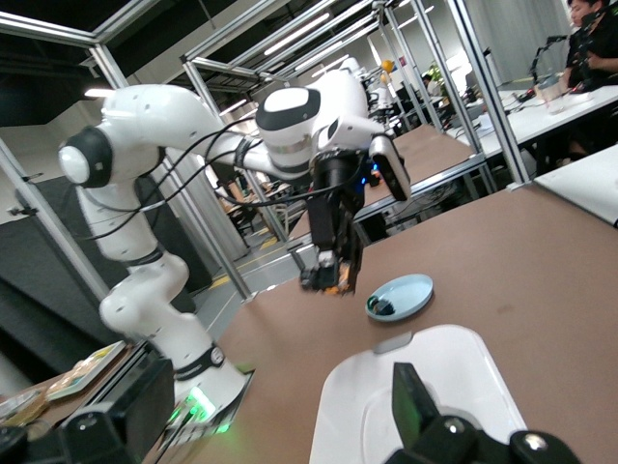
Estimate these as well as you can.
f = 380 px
**Question:** Of pixel [315, 394] and the box at [463, 373], which is a longer way from the camera?
**Answer:** The farther one is pixel [315, 394].

**Question:** Guess how far the switch at [333, 279] is from the lens. Report lengths in m.
**Answer:** It's roughly 0.513 m from the lens.

**Question:** Please compute the straight-line distance between the switch at [333, 279] and the box at [463, 373]. Report lengths in m.
**Answer:** About 0.197 m apart.

**Question:** camera to pixel [547, 383] distance pls
Report lengths in m.
**Answer:** It's 0.556 m away.

**Question:** Which has more distance from the camera: pixel [125, 210] or pixel [429, 162]?
**Answer:** Farther: pixel [429, 162]

**Question:** Find the distance between pixel [267, 430] and the camera. Report lengths in m.
**Answer:** Looks like 0.775 m.

**Question:** Say the depth of pixel [439, 254]. Report lengths in m.
**Answer:** I'd estimate 1.112 m.

**Question:** Taking depth into account, what's the distance between pixel [267, 430] and pixel [82, 193] (m)?
**Answer:** Best guess: 0.596 m.

